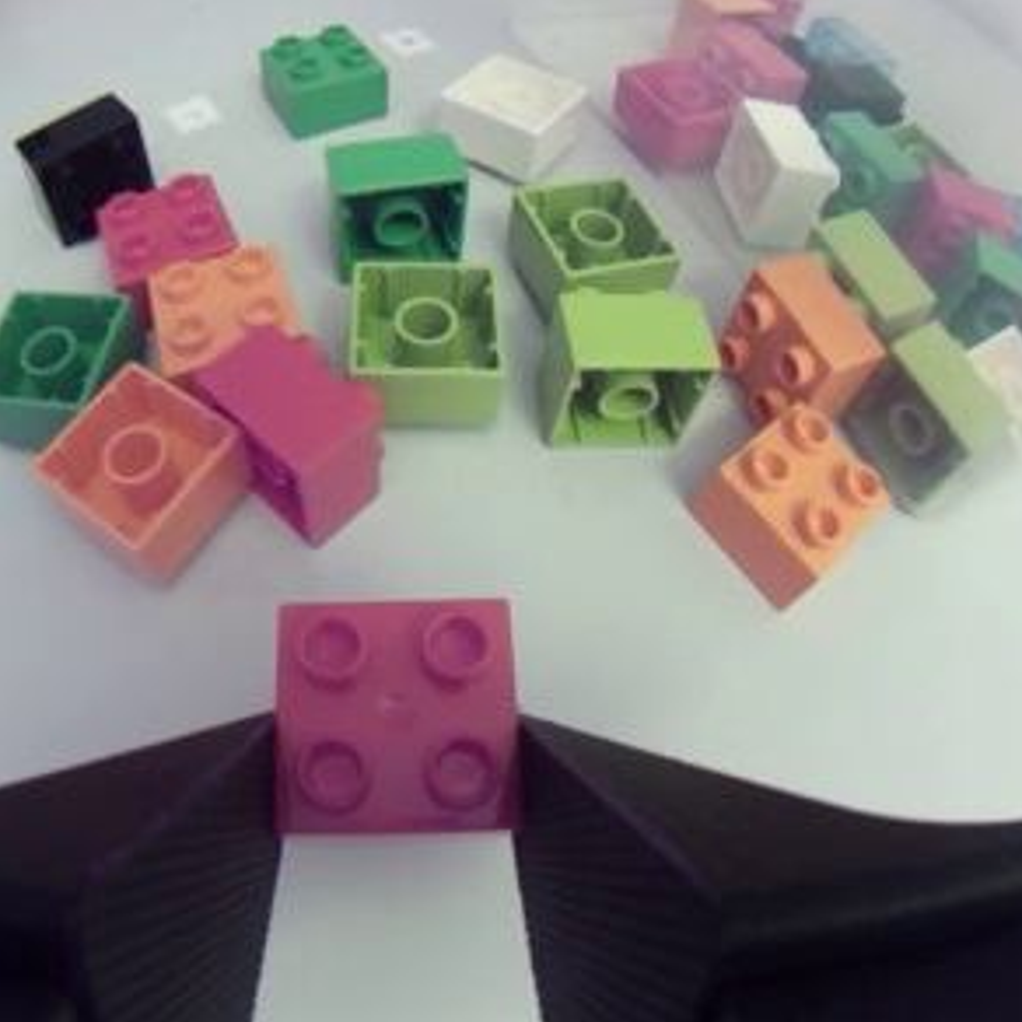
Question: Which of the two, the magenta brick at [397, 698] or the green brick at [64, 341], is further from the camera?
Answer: That would be the green brick.

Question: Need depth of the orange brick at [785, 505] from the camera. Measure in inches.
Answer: It's 6 inches away.

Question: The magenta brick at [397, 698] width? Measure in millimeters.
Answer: Something like 29 millimeters.

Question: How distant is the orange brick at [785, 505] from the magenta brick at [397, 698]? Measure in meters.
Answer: Best guess: 0.10 meters.

